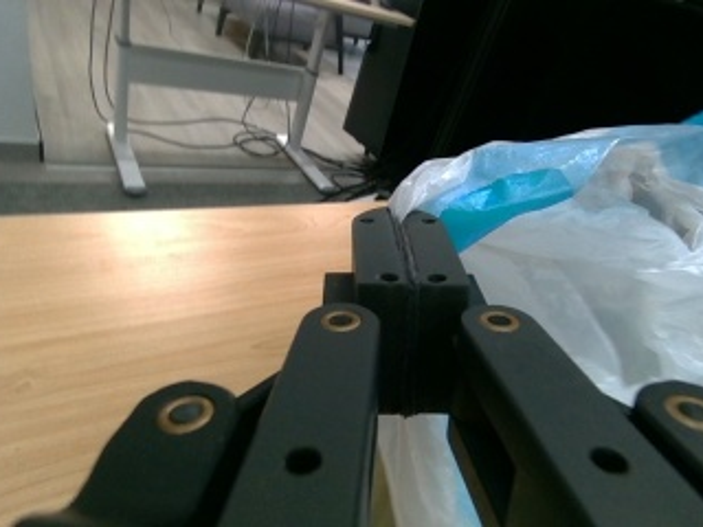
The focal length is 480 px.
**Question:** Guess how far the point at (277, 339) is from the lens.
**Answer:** It's roughly 0.410 metres from the lens.

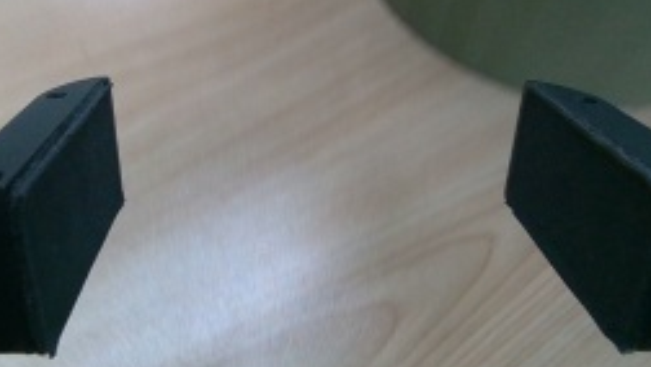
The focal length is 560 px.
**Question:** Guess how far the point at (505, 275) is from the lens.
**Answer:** It's roughly 0.174 metres from the lens.

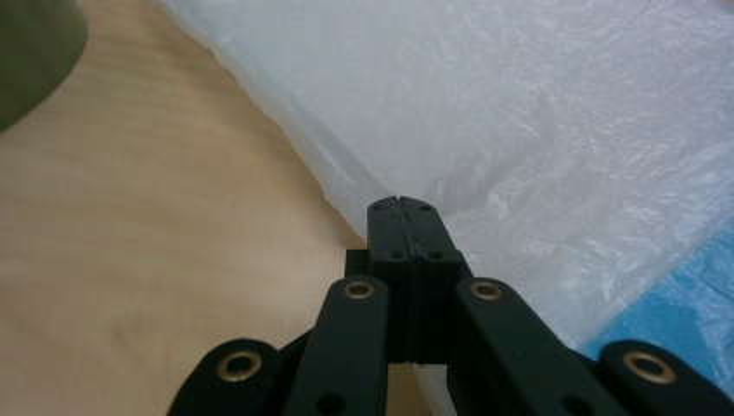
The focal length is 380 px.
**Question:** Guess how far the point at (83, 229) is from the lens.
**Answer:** It's roughly 0.140 metres from the lens.

